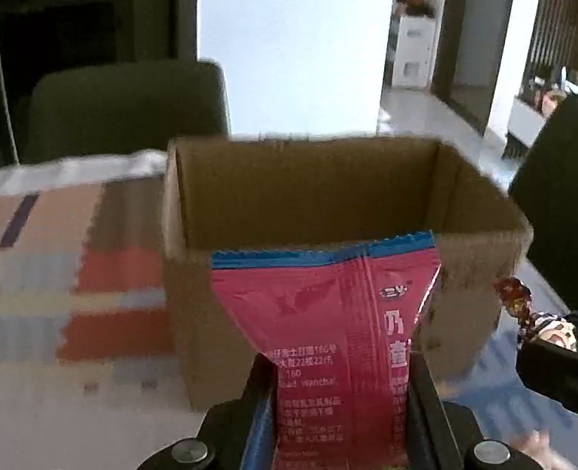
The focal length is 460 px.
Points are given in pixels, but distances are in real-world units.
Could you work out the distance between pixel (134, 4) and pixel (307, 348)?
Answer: Approx. 63.0 inches
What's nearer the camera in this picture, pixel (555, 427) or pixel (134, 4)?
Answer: Pixel (555, 427)
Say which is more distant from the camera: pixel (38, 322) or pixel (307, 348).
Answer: Pixel (38, 322)
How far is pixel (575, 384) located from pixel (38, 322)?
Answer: Approx. 16.9 inches
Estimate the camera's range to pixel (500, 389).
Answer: Approx. 13.4 inches
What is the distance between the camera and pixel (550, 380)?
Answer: Approx. 5.0 inches
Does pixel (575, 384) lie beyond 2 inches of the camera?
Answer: Yes
